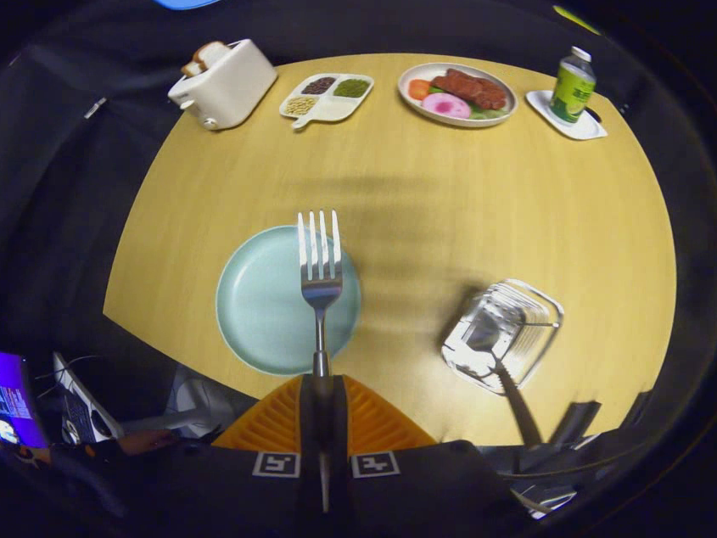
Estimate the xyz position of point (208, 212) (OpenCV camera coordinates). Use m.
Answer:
(-0.268, -0.119, 0.440)

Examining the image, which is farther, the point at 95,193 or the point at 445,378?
the point at 95,193

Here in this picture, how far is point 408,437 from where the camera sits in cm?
8.3

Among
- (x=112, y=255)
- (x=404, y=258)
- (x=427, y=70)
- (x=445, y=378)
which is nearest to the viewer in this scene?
(x=445, y=378)

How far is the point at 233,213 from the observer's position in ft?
1.39

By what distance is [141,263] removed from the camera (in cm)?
45.9

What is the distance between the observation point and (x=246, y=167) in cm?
44.4

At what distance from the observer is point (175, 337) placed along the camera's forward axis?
15.62 inches

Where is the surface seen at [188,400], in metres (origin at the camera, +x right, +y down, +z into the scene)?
(-1.007, 0.937, 1.282)

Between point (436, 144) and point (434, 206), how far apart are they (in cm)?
12.3

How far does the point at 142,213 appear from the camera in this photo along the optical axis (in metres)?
0.50

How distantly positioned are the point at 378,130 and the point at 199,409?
1.77m

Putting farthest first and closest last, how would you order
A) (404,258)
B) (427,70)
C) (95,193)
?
(95,193) > (427,70) > (404,258)

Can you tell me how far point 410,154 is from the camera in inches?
14.74

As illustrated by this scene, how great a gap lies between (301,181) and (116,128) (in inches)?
35.82

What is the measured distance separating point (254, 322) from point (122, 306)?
388 millimetres

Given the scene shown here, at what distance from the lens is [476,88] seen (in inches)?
13.34

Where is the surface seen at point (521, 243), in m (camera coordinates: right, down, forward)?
(0.208, -0.036, 0.310)

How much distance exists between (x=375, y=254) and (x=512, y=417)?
302mm

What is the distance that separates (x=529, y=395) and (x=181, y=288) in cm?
56.4

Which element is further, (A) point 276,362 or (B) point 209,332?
(B) point 209,332

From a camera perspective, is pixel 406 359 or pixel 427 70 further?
pixel 427 70

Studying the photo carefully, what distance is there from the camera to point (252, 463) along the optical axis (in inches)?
2.25
